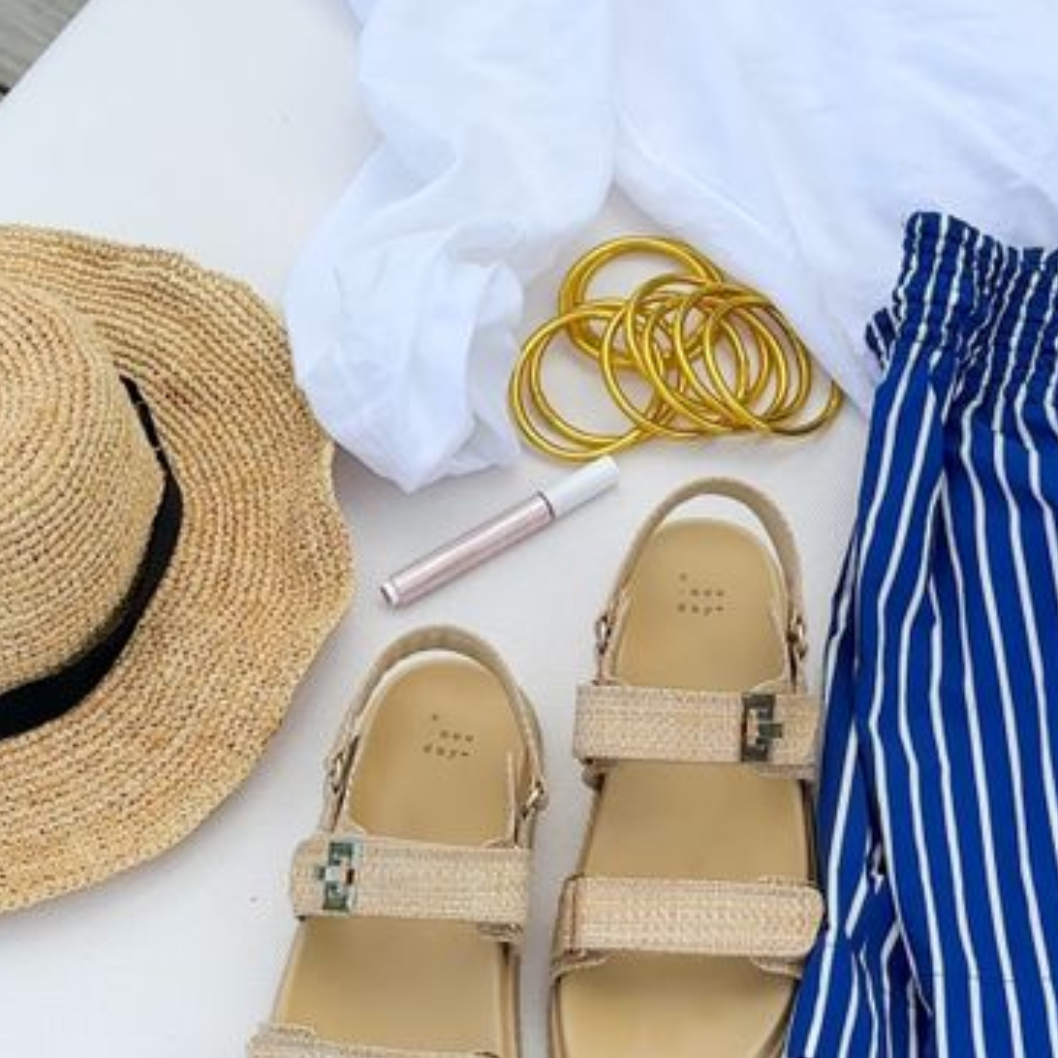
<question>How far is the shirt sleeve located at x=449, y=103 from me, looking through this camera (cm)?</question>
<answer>~150.4 centimeters.</answer>
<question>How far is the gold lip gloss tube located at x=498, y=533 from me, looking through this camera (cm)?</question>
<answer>~146.5 centimeters.</answer>
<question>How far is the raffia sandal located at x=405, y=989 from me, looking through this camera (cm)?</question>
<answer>~139.0 centimeters.</answer>
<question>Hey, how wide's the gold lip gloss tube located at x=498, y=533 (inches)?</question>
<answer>~0.6 inches.</answer>
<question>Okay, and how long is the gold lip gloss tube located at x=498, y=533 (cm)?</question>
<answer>~11.1 centimeters.</answer>
